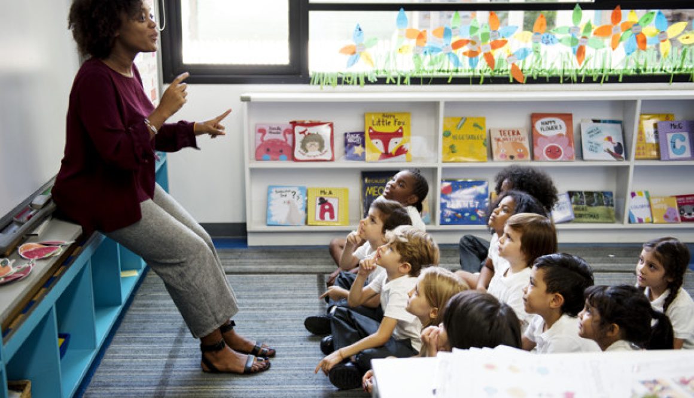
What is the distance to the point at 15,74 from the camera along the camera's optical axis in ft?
7.79

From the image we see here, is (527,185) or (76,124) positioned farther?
(527,185)

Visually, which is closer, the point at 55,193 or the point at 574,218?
the point at 55,193

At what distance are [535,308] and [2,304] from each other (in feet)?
4.83

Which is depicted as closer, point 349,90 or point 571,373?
point 571,373

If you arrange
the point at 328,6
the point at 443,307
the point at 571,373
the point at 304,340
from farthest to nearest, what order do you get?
the point at 328,6, the point at 304,340, the point at 443,307, the point at 571,373

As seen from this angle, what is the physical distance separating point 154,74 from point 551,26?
227 centimetres

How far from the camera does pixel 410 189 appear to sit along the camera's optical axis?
10.6 feet

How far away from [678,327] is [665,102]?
227cm

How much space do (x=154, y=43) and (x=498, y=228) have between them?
149 centimetres

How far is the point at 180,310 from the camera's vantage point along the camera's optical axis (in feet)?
8.71

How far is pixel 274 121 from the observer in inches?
163

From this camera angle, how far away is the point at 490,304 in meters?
1.70

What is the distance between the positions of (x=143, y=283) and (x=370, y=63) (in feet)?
5.72

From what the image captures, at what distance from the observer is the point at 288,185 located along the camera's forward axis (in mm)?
4195

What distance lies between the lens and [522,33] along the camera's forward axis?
13.5ft

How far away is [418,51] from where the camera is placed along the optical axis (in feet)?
13.5

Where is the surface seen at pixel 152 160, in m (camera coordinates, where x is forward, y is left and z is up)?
(2.59, 0.70, 0.14)

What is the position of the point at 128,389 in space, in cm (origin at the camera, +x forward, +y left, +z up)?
(257, 78, -68)

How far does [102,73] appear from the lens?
2344mm

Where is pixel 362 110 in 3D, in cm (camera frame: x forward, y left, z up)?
(417, -9, 51)

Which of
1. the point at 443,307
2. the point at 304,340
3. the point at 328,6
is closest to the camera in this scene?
the point at 443,307

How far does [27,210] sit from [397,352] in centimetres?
134
